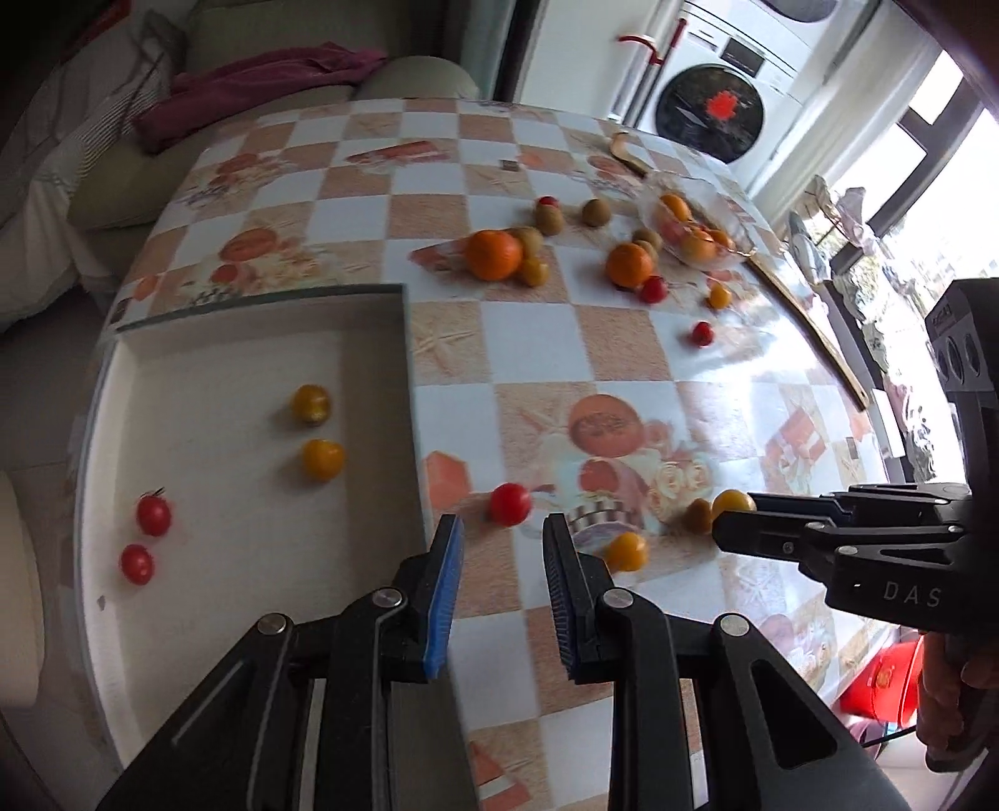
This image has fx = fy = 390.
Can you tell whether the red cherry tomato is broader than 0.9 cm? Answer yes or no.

Yes.

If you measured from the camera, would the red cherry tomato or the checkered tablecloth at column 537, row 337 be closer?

The red cherry tomato.

